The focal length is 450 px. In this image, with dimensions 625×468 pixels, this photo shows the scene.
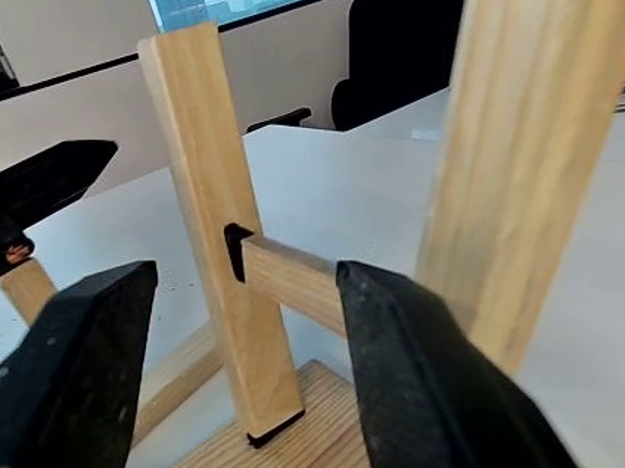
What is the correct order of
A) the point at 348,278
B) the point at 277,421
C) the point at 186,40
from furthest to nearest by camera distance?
the point at 277,421
the point at 186,40
the point at 348,278

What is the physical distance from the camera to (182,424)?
0.927 ft

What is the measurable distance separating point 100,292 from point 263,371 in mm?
172

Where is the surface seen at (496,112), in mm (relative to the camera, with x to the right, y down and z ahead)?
(33, -22, 86)

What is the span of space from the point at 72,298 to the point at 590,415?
263 millimetres

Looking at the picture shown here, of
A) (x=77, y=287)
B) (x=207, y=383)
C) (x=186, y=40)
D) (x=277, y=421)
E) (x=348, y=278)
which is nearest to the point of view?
(x=77, y=287)

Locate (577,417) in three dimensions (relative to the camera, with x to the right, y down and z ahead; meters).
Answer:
(0.134, 0.094, 0.245)

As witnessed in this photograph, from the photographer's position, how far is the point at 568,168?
3.72 inches

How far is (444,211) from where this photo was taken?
0.101m

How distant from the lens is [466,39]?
0.285 feet

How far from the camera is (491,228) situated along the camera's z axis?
0.095 metres

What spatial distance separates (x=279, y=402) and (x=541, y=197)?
190mm

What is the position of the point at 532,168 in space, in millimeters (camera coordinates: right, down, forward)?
(40, -12, 89)

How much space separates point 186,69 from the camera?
7.74 inches

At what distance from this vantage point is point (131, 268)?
9.2cm

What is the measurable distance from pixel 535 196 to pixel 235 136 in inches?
5.88

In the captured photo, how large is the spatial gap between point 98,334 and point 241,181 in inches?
6.12

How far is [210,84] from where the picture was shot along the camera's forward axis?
0.669 ft

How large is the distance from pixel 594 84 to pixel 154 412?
292 mm

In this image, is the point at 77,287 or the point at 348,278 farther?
the point at 348,278

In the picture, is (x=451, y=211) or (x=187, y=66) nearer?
(x=451, y=211)

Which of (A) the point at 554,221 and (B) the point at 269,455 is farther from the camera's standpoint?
(B) the point at 269,455

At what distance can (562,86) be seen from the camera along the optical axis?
8.2cm
